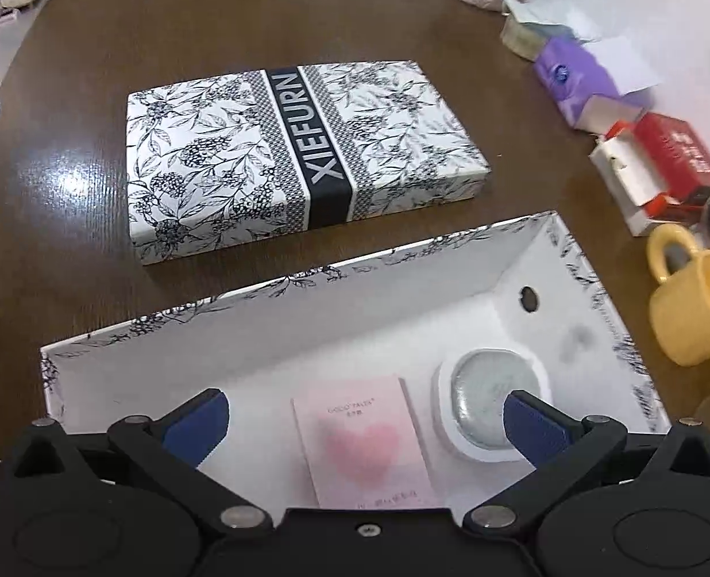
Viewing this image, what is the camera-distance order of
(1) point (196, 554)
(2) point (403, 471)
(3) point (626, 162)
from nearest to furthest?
(1) point (196, 554)
(2) point (403, 471)
(3) point (626, 162)

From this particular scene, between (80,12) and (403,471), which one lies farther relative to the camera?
(80,12)

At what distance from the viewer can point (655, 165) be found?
349 millimetres

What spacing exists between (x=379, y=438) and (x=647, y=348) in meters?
0.264

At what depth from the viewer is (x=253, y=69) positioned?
0.386m

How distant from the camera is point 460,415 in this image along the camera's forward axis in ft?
0.771

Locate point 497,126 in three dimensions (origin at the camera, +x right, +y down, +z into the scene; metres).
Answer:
(0.149, -0.169, 0.409)

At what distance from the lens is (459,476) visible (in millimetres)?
239

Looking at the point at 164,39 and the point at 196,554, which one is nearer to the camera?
the point at 196,554

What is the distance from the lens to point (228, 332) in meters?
0.199

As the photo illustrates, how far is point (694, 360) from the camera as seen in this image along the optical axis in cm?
30.2

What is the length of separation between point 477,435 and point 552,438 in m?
0.148

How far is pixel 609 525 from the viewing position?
47 millimetres

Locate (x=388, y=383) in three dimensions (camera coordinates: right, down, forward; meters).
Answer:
(0.020, 0.056, 0.247)

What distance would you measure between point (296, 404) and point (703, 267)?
36.5 cm

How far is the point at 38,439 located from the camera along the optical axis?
0.066 metres

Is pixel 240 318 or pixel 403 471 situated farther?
pixel 403 471

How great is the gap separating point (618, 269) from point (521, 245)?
0.183 meters

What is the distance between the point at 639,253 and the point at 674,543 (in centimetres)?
41.6

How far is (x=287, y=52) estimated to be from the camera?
40.9cm

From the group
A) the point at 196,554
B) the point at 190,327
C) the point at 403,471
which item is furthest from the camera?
the point at 403,471

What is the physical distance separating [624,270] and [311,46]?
0.403m

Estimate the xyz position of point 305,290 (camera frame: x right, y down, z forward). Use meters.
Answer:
(-0.022, 0.001, 0.193)
